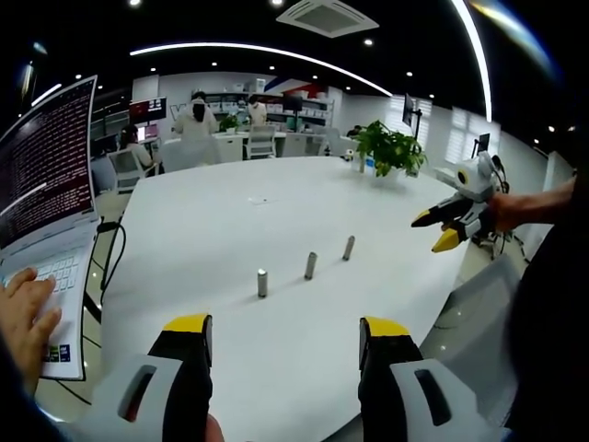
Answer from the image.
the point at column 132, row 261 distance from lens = 32.9 cm
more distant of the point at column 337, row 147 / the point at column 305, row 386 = the point at column 337, row 147
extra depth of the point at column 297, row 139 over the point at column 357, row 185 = 233.6 cm
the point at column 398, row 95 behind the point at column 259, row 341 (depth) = 424.0 cm
